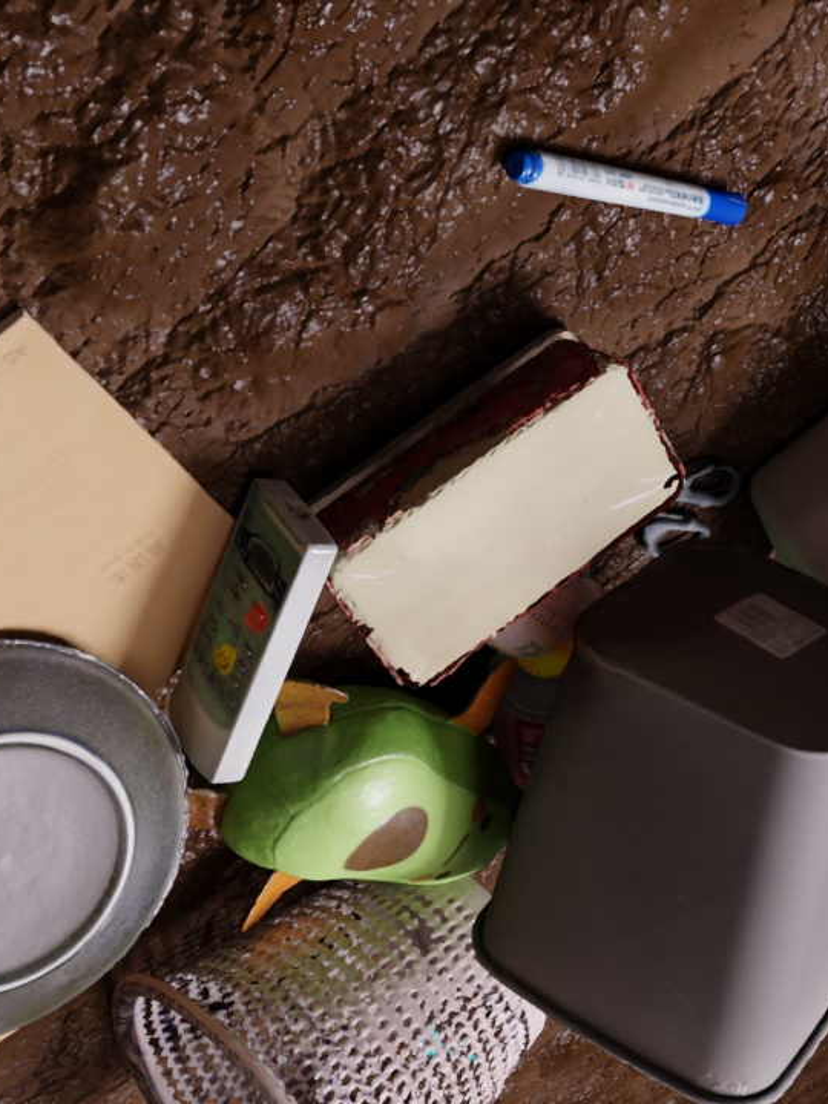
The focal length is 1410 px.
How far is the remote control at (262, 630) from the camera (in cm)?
62.5
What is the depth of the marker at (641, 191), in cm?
62.9
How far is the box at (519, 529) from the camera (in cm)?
64.8
